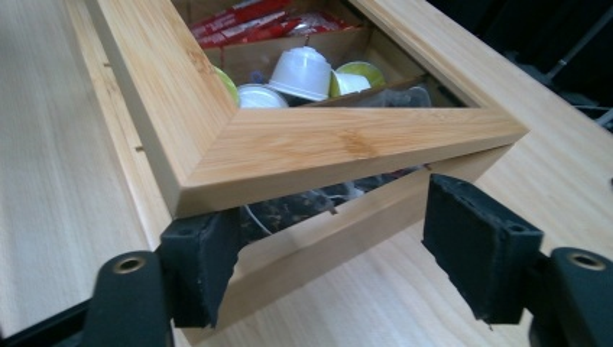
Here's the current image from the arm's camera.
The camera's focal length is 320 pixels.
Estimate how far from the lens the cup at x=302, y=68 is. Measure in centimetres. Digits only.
22.0
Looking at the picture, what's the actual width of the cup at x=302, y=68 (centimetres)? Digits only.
4.0
